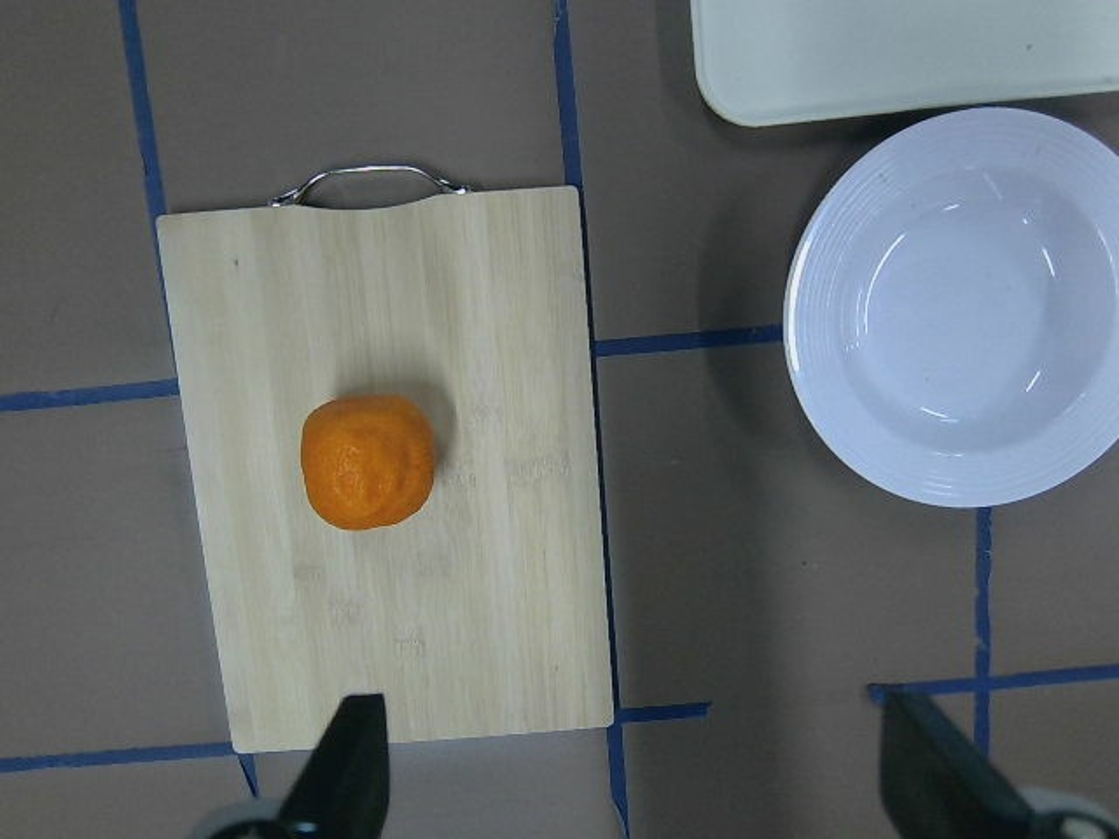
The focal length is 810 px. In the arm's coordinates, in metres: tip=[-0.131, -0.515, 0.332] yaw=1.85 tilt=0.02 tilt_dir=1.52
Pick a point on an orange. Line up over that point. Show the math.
Orange: at (368, 450)
Where the gripper would land: (578, 452)
Offset right in the picture ≈ -0.110 m
Offset up in the picture ≈ 0.016 m
Picture right, in the arm's axes = (cos(yaw), sin(yaw)) = (cos(1.85), sin(1.85)) = (-0.276, 0.961)
Picture up, in the arm's axes = (-sin(yaw), cos(yaw)) = (-0.961, -0.276)
Move = offset right × picture right + offset up × picture up = -0.110 × (-0.276, 0.961) + 0.016 × (-0.961, -0.276) = (0.015, -0.110) m
Goal = tip + move = (-0.131, -0.515) + (0.015, -0.110) = (-0.116, -0.625) m
Length of the move = √(0.015² + (-0.110)²) = 0.111 m
Lined up before the move (within 0.02 m)? 0.111 ≥ 0.02, so no
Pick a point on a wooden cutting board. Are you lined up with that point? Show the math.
Wooden cutting board: at (464, 610)
Where the gripper would land: (578, 452)
Offset right in the picture ≈ -0.073 m
Offset up in the picture ≈ -0.098 m
Picture right, in the arm's axes = (cos(yaw), sin(yaw)) = (cos(1.85), sin(1.85)) = (-0.276, 0.961)
Picture up, in the arm's axes = (-sin(yaw), cos(yaw)) = (-0.961, -0.276)
Move = offset right × picture right + offset up × picture up = -0.073 × (-0.276, 0.961) + (-0.098) × (-0.961, -0.276) = (0.114, -0.043) m
Goal = tip + move = (-0.131, -0.515) + (0.114, -0.043) = (-0.017, -0.558) m
Length of the move = √(0.114² + (-0.043)²) = 0.122 m
Lined up (within 0.02 m)? 0.122 ≥ 0.02, so no
